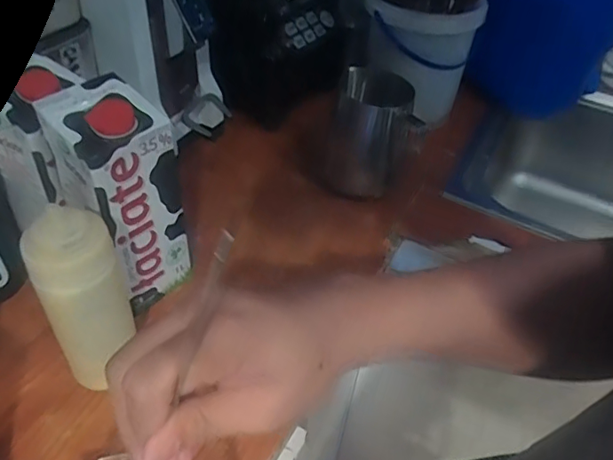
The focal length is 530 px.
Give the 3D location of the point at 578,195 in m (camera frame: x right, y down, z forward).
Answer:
(0.486, -0.061, 0.950)

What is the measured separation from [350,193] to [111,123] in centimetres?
32.7

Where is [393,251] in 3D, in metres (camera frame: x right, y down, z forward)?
(0.096, 0.024, 0.593)

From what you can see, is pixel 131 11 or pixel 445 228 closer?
pixel 131 11

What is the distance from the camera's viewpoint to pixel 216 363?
0.218 metres

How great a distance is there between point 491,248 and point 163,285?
1.201ft

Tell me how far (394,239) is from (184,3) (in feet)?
1.116

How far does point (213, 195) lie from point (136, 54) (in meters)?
0.175

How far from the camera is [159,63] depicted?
596 millimetres

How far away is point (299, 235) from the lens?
0.617 m

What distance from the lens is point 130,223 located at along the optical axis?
17.50 inches

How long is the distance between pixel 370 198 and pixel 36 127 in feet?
1.245

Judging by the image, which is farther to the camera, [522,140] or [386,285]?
[522,140]

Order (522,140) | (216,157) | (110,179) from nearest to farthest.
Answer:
(110,179) < (216,157) < (522,140)

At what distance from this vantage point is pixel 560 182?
3.219ft

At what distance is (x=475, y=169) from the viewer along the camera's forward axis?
2.416 feet

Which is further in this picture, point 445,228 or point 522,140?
point 522,140

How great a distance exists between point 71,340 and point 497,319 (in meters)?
0.304

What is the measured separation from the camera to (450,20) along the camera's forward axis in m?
0.659

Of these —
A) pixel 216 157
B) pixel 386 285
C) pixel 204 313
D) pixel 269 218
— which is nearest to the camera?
pixel 204 313

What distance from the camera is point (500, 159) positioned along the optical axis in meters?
0.937

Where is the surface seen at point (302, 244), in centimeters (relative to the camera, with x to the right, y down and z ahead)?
(-0.5, 1.7, 61.1)

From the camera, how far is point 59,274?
0.358 metres
